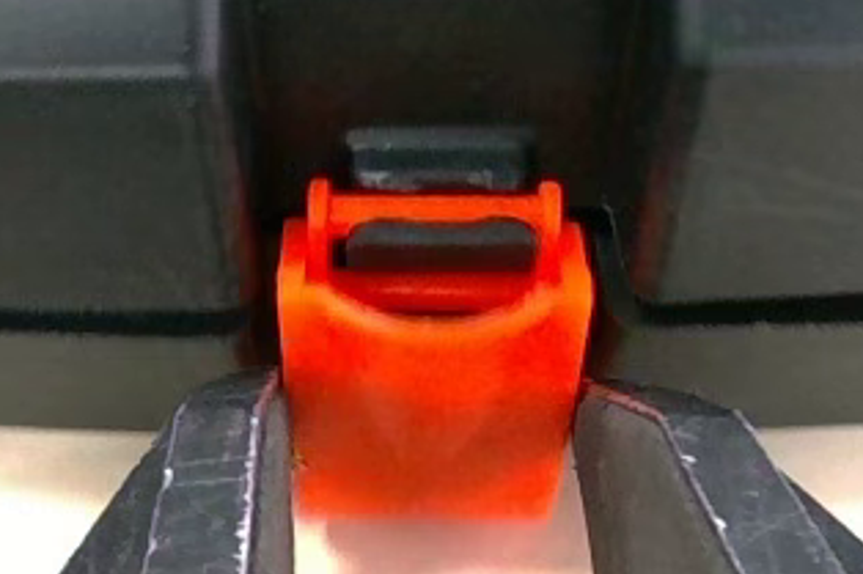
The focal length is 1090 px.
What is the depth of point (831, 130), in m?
0.079
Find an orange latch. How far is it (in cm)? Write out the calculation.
Pixel: (435, 311)
Edges: (284, 347), (584, 347)
Apparent size = 584 - 284 = 300 px
Actual size ~ 2.6 cm
Depth = focal length * actual size / apparent size = 1090 * 2.6 / 300 = 9.4 cm
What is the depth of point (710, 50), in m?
0.075
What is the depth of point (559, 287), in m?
0.092
